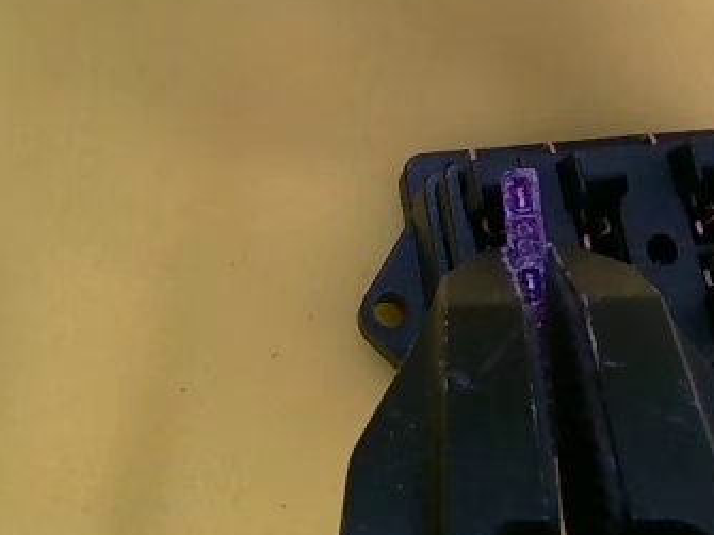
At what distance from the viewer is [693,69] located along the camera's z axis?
0.154 metres

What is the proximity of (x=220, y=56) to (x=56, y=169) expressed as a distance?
3.3 cm

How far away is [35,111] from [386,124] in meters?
0.058

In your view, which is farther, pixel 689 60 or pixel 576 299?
pixel 689 60

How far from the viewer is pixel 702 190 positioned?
0.131 metres

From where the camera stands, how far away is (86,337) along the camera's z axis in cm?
13.5

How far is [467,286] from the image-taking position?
8.3 centimetres

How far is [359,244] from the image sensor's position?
141 millimetres

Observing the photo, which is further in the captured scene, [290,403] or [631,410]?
[290,403]

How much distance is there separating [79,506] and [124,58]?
71mm

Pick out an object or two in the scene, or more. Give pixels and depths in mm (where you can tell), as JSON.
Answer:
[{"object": "fuse box", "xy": [627, 256]}, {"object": "purple fuse", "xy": [521, 212], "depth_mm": 104}]

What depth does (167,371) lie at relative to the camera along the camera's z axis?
0.440ft

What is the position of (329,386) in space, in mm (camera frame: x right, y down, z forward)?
(-4, 18, 135)

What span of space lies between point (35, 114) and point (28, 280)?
0.028 metres

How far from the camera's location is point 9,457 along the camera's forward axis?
130 mm

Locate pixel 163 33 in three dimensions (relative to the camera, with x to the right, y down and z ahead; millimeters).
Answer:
(-33, -40, 147)

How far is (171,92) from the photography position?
145mm
